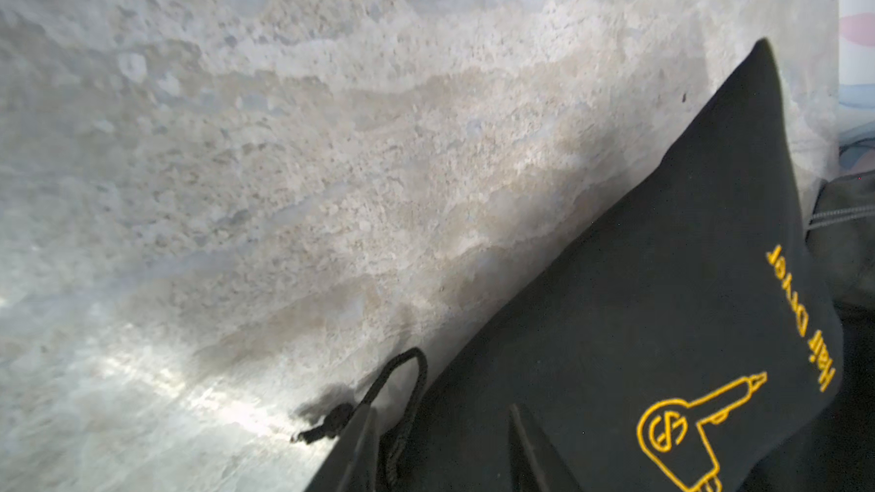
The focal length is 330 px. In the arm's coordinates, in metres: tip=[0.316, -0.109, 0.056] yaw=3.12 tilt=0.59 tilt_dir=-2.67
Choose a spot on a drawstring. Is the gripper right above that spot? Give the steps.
Drawstring: pixel (331, 422)
Where the gripper would land: (392, 350)
Gap right in the image ≈ -0.026 m
Gap up in the image ≈ -0.019 m
Image right, in the arm's axes = (cos(yaw), sin(yaw)) = (cos(3.12), sin(3.12)) = (-1.000, 0.022)
Image up, in the arm's axes = (-sin(yaw), cos(yaw)) = (-0.022, -1.000)
Move = gap right × image right + gap up × image up = -0.026 × (-1.000, 0.022) + (-0.019) × (-0.022, -1.000) = (0.026, 0.018) m
New position = tip + move = (0.316, -0.109) + (0.026, 0.018) = (0.342, -0.091) m
Distance to move = √(0.026² + 0.018²) = 0.032 m
Lined up (within 0.02 m)? 0.032 ≥ 0.02, so no
